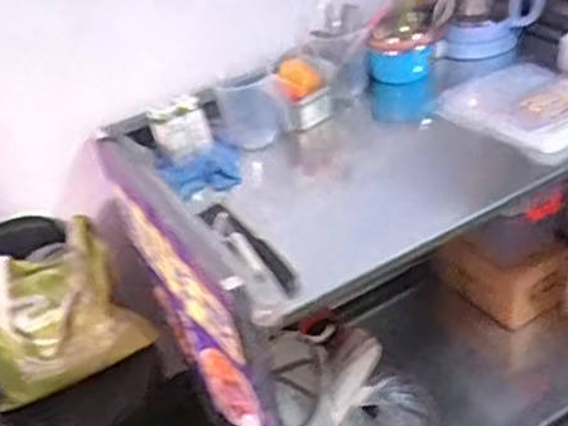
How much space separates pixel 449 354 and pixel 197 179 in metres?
0.98

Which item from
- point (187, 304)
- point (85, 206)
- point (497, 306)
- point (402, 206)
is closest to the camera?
point (187, 304)

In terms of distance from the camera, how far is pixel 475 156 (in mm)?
1346

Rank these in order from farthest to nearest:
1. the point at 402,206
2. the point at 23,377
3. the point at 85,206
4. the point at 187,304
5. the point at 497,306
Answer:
the point at 497,306 > the point at 85,206 > the point at 402,206 > the point at 23,377 > the point at 187,304

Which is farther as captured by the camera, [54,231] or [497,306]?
[497,306]

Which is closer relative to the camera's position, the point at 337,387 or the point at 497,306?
the point at 337,387

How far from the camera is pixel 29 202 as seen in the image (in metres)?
1.60

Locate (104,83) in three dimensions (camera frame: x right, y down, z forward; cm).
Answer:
(-38.6, -27.6, 157.5)

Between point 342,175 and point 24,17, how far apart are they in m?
0.71

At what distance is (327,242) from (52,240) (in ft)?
1.92

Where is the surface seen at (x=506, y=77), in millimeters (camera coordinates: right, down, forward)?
(456, -276, 1432)

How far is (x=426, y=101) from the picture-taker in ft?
4.90

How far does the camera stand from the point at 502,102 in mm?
1337

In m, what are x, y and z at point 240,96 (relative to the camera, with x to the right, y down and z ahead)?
(-0.078, -0.213, 1.324)

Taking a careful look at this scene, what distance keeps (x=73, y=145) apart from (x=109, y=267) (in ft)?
1.06

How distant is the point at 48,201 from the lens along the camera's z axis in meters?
1.62

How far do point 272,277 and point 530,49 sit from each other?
2.758 feet

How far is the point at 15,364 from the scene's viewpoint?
4.378ft

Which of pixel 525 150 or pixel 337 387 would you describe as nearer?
pixel 525 150

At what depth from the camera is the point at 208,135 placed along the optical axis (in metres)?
1.42

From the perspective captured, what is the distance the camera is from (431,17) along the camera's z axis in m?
1.52

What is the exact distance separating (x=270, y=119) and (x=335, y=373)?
1.727 feet

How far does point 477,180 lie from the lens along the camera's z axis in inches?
54.61
